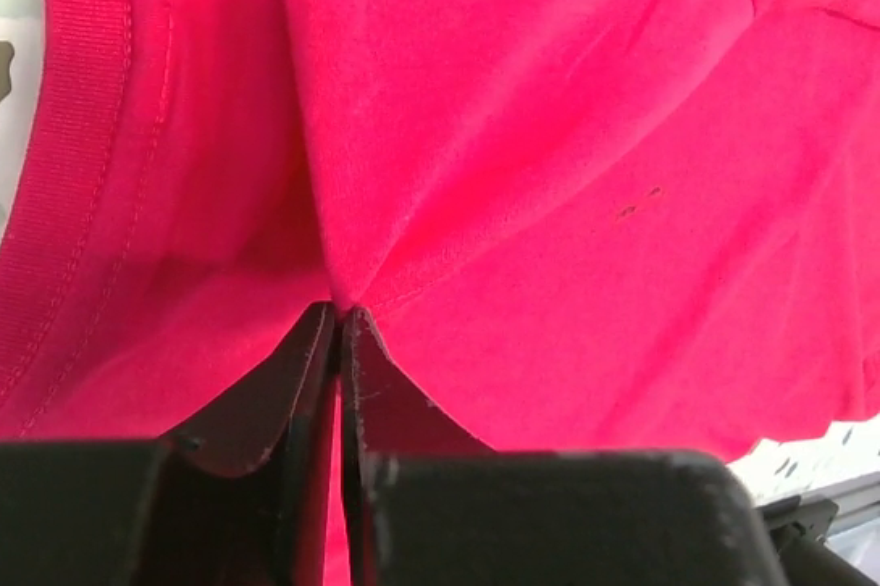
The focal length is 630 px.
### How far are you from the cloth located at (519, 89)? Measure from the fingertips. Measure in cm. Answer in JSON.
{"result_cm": 9.2}

